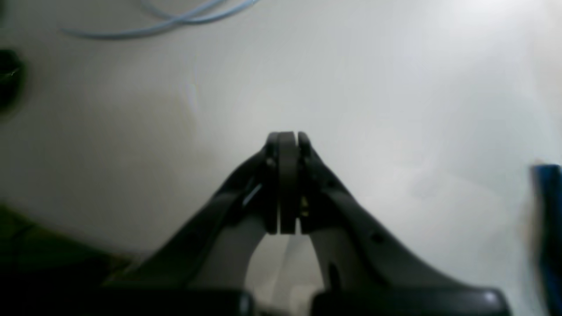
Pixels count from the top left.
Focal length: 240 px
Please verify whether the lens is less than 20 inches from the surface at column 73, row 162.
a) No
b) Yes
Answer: b)
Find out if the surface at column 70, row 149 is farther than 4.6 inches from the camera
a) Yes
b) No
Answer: a)
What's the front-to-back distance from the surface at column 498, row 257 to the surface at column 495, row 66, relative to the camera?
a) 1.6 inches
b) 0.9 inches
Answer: a)
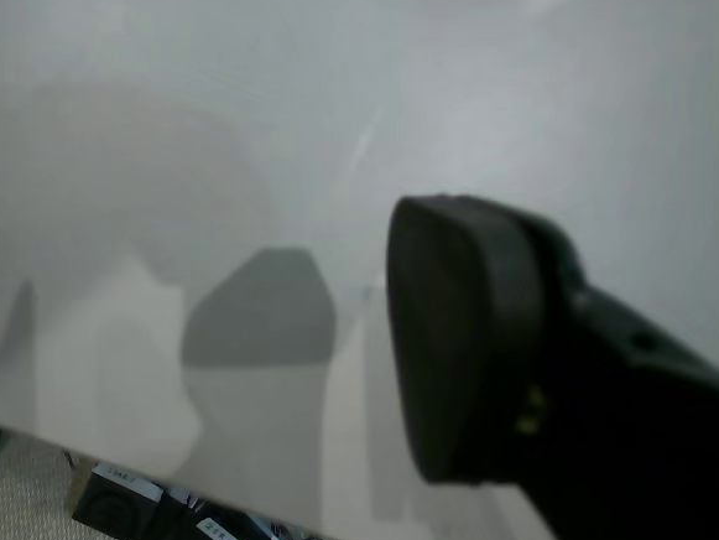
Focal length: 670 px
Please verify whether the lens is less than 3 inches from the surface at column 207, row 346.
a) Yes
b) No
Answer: b)
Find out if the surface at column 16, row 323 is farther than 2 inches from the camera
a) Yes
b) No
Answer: a)
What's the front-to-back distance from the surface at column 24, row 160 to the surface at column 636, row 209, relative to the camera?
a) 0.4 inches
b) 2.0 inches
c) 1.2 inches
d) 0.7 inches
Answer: c)
